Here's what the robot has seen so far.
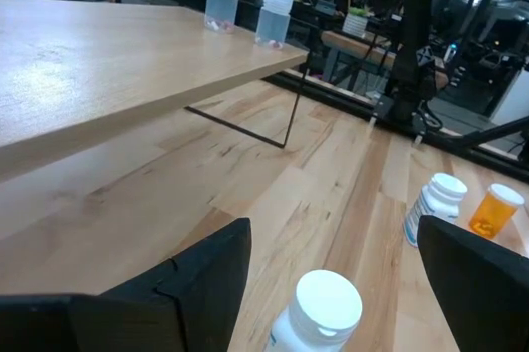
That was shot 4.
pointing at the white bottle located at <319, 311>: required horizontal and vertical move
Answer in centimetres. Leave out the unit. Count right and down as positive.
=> -0.2, 7.0
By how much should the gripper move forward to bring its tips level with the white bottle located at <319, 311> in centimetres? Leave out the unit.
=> 4.0
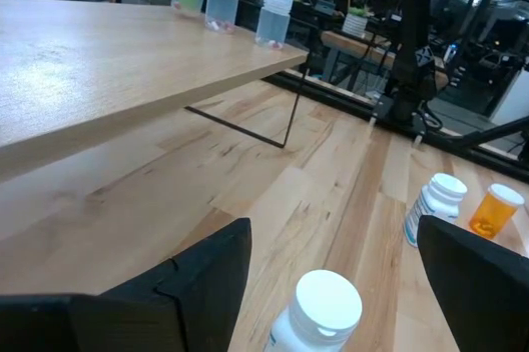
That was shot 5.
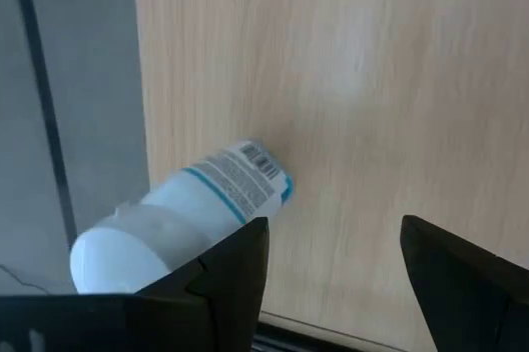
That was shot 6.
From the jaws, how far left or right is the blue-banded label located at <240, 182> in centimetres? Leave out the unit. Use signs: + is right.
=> -3.6
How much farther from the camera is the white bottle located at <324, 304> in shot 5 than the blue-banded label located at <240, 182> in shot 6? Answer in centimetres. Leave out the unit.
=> 4.4
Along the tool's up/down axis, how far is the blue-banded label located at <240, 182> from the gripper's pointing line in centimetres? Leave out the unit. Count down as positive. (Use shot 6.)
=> -0.8
